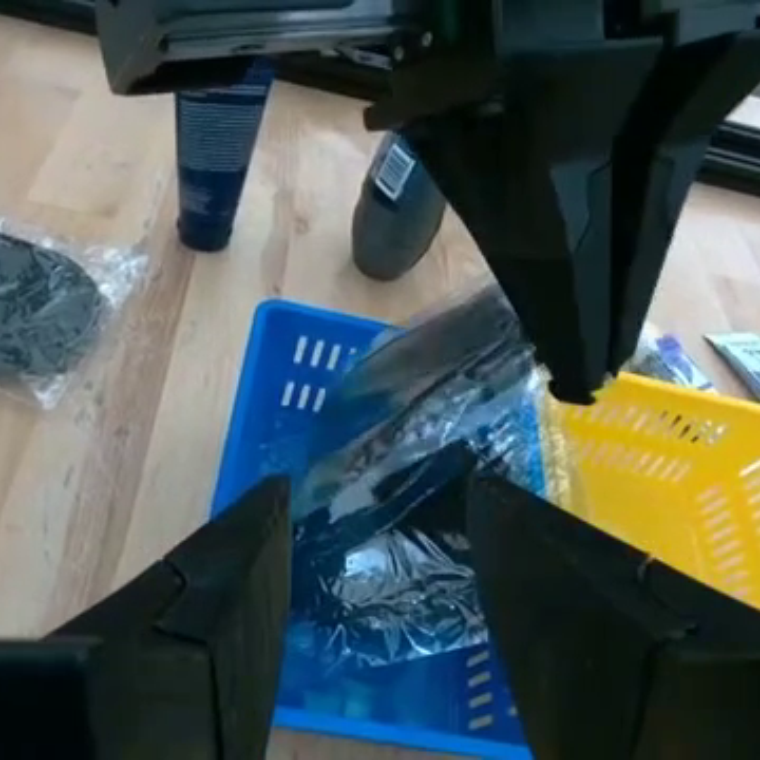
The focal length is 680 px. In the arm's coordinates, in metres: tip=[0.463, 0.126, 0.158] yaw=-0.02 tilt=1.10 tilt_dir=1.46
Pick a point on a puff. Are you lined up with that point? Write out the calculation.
Puff: at (414, 454)
Going straight down, the gripper lands at: (259, 747)
Gap right in the picture ≈ 0.026 m
Gap up in the picture ≈ 0.048 m
Picture right, in the arm's axes = (cos(yaw), sin(yaw)) = (cos(-0.02), sin(-0.02)) = (1.000, -0.020)
Picture up, in the arm's axes = (-sin(yaw), cos(yaw)) = (0.020, 1.000)
Move = gap right × picture right + gap up × picture up = 0.026 × (1.000, -0.020) + 0.048 × (0.020, 1.000) = (0.027, 0.047) m
New position = tip + move = (0.463, 0.126) + (0.027, 0.047) = (0.490, 0.173) m
Length of the move = √(0.027² + 0.047²) = 0.054 m
Lined up (within 0.02 m)? 0.054 ≥ 0.02, so no
